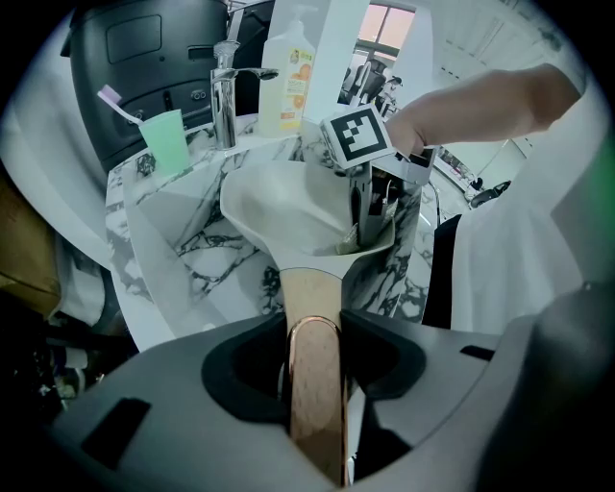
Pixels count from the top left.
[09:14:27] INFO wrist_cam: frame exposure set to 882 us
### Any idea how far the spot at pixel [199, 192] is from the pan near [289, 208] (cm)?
Measured point to point, the spot at pixel [199, 192] and the pan near [289, 208] are 19.9 centimetres apart.

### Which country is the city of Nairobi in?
Kenya

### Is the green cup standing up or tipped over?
The green cup is standing upright.

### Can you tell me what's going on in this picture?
A gripper holds a pale pan by its wooden handle over a marbled sink area with a tap, a bottle and a cup, while someone's arm reaches in from the right holding a device with a black-and-white marker on it.

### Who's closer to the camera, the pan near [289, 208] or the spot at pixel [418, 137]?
The nearer to the camera, of the pan near [289, 208] and the spot at pixel [418, 137], is the spot at pixel [418, 137].

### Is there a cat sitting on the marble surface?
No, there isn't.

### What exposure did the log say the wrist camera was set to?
The log says the exposure was set to 882 us.

